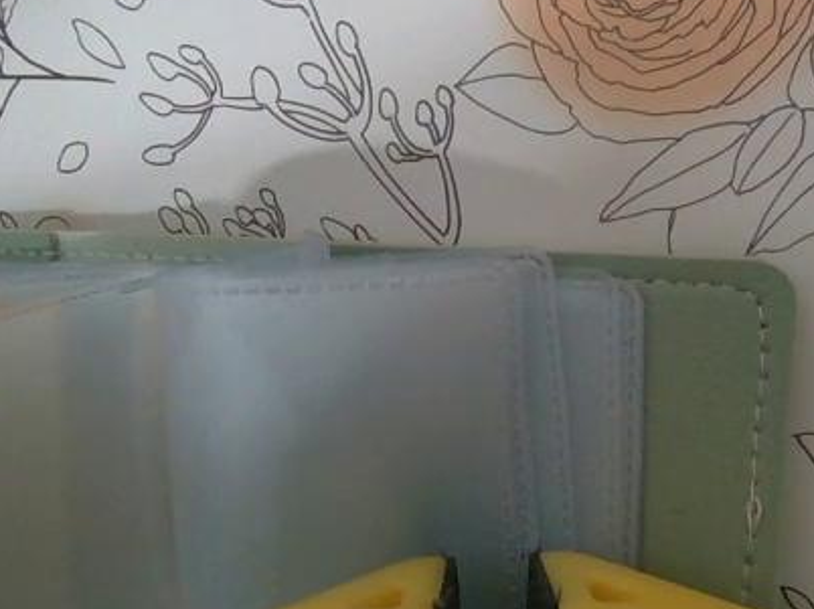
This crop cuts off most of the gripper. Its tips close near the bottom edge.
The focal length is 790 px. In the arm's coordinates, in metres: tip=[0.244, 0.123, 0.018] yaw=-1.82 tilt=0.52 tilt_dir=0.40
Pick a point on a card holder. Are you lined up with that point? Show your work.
Card holder: pixel (709, 415)
Spot straight below the gripper: (505, 581)
Gap right in the image ≈ 0.025 m
Gap up in the image ≈ 0.021 m
Image right, in the arm's axes = (cos(yaw), sin(yaw)) = (cos(-1.82), sin(-1.82)) = (-0.247, -0.969)
Image up, in the arm's axes = (-sin(yaw), cos(yaw)) = (0.969, -0.247)
Move = gap right × image right + gap up × image up = 0.025 × (-0.247, -0.969) + 0.021 × (0.969, -0.247) = (0.014, -0.029) m
Target = tip + move = (0.244, 0.123) + (0.014, -0.029) = (0.258, 0.094) m
Distance to move = √(0.014² + (-0.029)²) = 0.032 m
Lined up (within 0.02 m)? 0.032 ≥ 0.02, so no
